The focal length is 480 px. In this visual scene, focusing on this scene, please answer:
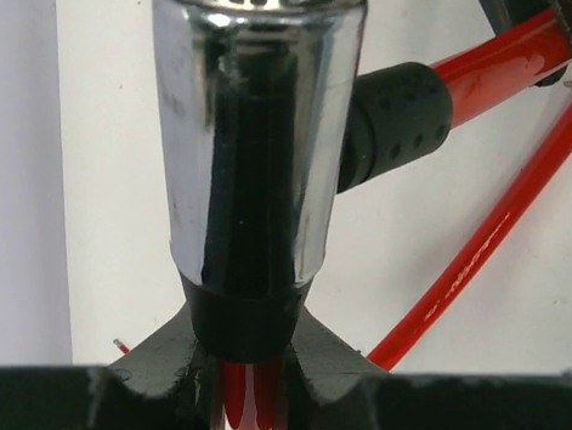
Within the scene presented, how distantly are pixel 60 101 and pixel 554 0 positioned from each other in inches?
19.93

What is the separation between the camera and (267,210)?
7.0cm

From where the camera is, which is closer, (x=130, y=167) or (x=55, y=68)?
(x=130, y=167)

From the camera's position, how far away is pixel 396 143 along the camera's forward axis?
9.6 centimetres

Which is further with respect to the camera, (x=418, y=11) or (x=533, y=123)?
(x=418, y=11)

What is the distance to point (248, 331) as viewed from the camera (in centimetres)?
8.5

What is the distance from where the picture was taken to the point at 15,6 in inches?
18.45

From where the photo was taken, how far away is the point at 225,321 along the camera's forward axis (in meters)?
0.084

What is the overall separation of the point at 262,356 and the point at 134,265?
399 millimetres

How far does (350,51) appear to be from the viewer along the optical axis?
0.206ft

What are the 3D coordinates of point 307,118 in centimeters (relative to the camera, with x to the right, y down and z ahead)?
(0.3, -1.3, 6.3)

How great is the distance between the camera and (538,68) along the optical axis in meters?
0.120

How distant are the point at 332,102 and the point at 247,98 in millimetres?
12

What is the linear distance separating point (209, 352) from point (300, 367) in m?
0.020

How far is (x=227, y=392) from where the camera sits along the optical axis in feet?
0.336

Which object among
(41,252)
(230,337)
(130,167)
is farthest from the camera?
(41,252)

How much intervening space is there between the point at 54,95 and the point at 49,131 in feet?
0.142

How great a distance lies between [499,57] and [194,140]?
0.083 m

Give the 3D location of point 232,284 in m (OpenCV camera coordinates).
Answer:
(-0.009, 0.011, 0.078)

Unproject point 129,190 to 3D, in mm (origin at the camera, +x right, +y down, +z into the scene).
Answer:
(-150, -24, 446)

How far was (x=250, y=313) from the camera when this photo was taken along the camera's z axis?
0.082 metres

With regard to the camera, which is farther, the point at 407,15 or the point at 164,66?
the point at 407,15

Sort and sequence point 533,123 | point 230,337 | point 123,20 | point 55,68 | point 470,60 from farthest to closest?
1. point 55,68
2. point 123,20
3. point 533,123
4. point 470,60
5. point 230,337
